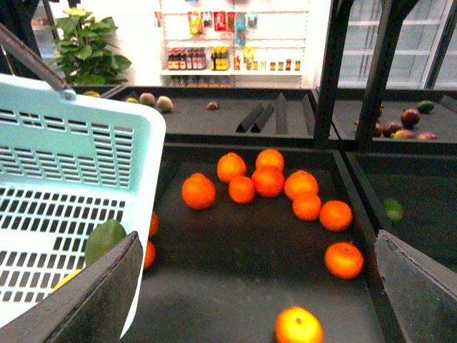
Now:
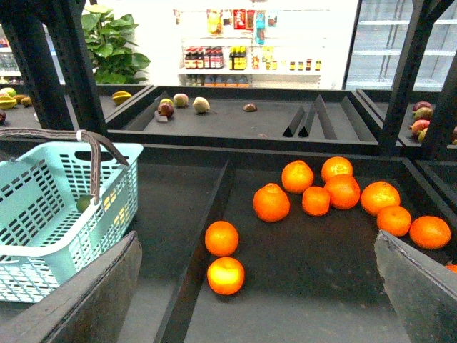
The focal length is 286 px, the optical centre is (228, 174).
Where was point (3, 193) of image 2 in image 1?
out of view
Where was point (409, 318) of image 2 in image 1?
on the gripper
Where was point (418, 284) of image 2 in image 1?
on the gripper
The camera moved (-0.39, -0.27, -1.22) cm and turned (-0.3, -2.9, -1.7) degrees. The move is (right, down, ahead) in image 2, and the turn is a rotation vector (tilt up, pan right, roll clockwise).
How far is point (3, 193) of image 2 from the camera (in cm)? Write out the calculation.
Match in image 1: out of view, so can't triangulate
Depth ~ 61.5 cm
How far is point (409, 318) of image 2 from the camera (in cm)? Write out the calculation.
Match in image 1: it moves with the camera, so can't triangulate
Depth ~ 8.4 cm
